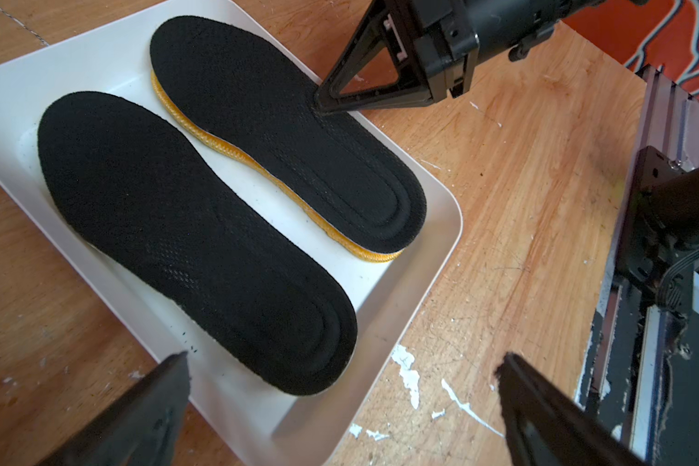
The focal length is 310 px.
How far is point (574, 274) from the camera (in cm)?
27.4
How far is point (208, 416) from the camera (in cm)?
13.4
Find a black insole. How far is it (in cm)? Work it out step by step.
Pixel: (136, 191)
Endpoints: (43, 115), (350, 357)
Size in the image = √((350 − 43)² + (357 − 115)²) = 391 px
True size ≈ 23.3 cm
Distance from the camera = focal length × true size / size in the image = 310 × 23.3 / 391 = 18.5 cm
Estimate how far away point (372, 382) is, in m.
0.158
